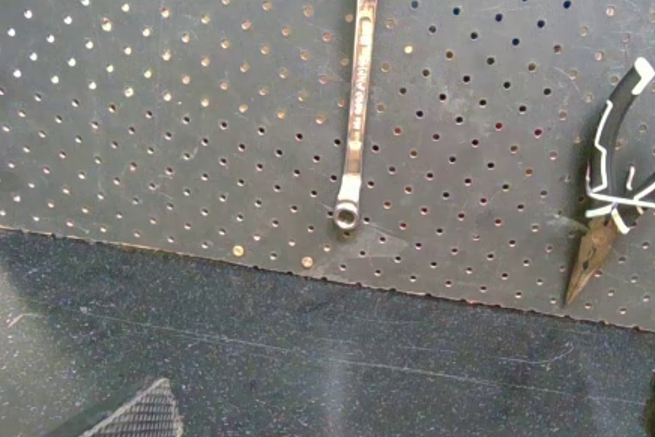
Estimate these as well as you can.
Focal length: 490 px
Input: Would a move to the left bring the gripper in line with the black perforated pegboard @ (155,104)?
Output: yes
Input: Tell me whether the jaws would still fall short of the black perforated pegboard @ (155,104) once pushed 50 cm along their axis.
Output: no
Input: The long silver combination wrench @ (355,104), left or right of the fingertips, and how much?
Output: Approximately 4.4 cm left.
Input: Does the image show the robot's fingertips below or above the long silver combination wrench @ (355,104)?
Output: The robot's fingertips appear below the long silver combination wrench @ (355,104) in the image.
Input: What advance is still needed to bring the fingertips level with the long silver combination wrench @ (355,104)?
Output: 24.1 cm more.
